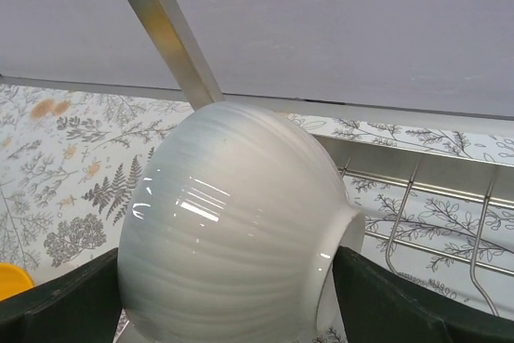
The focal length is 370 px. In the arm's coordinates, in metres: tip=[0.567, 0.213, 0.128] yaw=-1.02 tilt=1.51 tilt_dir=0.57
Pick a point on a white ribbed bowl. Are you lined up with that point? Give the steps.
White ribbed bowl: pixel (240, 217)
Spot straight below the gripper: (230, 256)
Gap right in the picture: about 0.016 m
Gap up in the picture: about -0.005 m, ignoring height (the point only appears above the landing spot because of the viewpoint)
Picture right, in the arm's axes = (cos(yaw), sin(yaw)) = (cos(-1.02), sin(-1.02)) = (0.523, -0.852)
Picture up, in the arm's axes = (-sin(yaw), cos(yaw)) = (0.852, 0.523)
Move = gap right * picture right + gap up * picture up = 0.016 * (0.523, -0.852) + (-0.005) * (0.852, 0.523) = (0.004, -0.016) m
Target = tip + move = (0.567, 0.213) + (0.004, -0.016) = (0.571, 0.197) m
Length of the move = sqrt(0.004^2 + (-0.016)^2) = 0.016 m
Lined up (within 0.02 m)? 0.016 < 0.02, so yes
